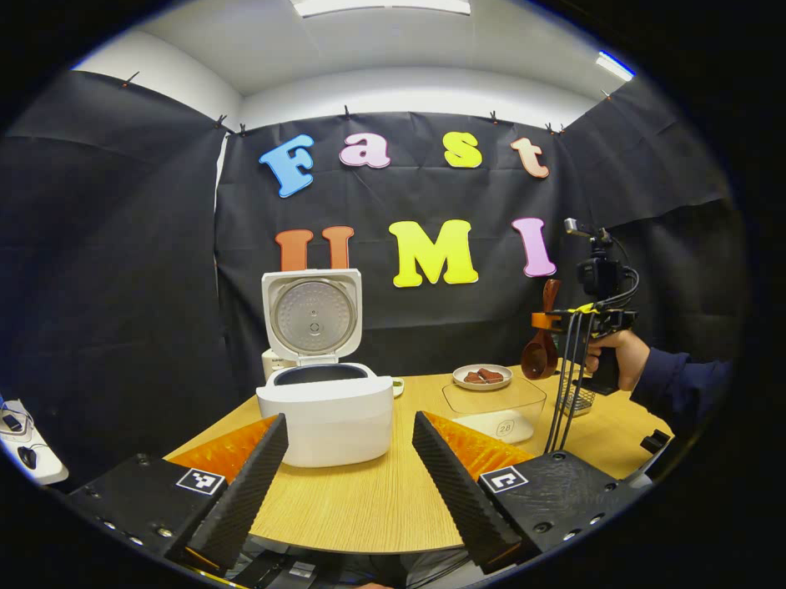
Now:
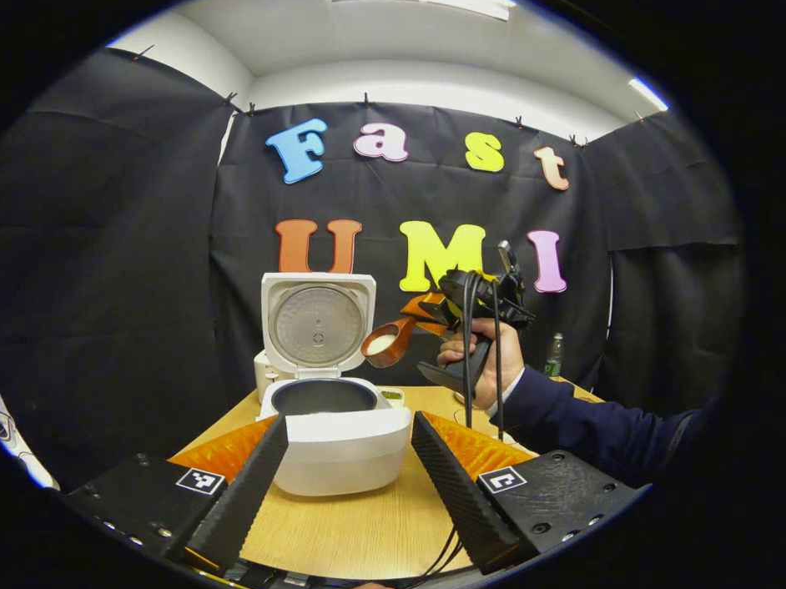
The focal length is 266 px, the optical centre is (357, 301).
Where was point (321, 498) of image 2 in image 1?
[320, 470]
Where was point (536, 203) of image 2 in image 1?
[518, 193]
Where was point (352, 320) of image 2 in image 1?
[343, 309]
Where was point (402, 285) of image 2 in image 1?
[396, 282]
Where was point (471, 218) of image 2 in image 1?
[455, 214]
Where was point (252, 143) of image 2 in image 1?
[246, 163]
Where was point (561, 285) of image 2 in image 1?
[550, 268]
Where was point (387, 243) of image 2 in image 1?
[378, 244]
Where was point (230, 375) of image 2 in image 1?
[242, 376]
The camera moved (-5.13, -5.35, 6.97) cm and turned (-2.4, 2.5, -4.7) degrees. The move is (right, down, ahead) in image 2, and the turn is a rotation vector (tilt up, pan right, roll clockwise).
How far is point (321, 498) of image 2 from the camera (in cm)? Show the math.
In image 1: (320, 470)
Lens distortion: too large to triangulate
Depth ≈ 33.1 cm
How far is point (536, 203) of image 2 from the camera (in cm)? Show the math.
In image 1: (518, 193)
Lens distortion: too large to triangulate
Depth ≈ 89.9 cm
